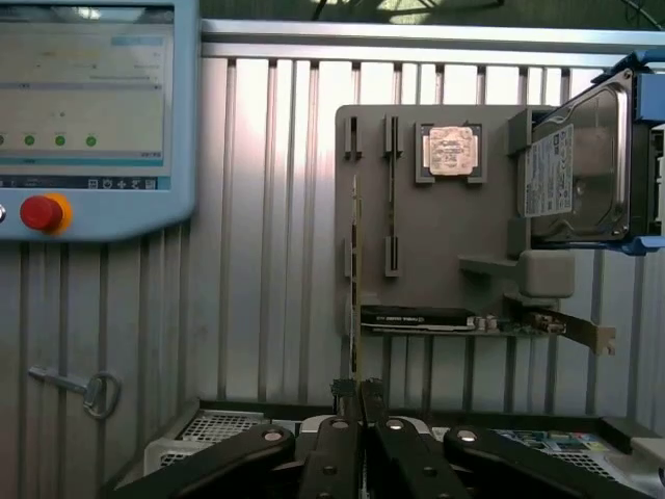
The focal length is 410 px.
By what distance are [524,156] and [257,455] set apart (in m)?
0.352

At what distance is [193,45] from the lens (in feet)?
1.180

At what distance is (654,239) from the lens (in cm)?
22.5

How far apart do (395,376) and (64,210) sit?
0.334 meters

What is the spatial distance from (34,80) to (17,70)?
1.8 centimetres

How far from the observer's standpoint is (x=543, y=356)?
0.391 meters

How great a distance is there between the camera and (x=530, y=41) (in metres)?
0.385

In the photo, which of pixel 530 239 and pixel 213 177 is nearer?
pixel 530 239

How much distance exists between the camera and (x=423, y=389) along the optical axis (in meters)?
0.393

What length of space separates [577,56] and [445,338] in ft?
0.973

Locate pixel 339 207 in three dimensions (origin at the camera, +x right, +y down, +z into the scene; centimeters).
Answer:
(0.7, -4.4, 38.5)

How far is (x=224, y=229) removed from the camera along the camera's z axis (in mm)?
392

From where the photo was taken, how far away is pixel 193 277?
394 millimetres

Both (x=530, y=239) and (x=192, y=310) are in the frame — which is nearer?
(x=530, y=239)

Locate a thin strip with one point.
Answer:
(355,261)

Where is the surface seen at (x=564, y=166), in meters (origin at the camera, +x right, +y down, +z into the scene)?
(0.169, -0.064, 0.294)

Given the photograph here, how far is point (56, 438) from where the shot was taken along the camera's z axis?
1.314 feet

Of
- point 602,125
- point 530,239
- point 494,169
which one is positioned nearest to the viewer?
point 602,125
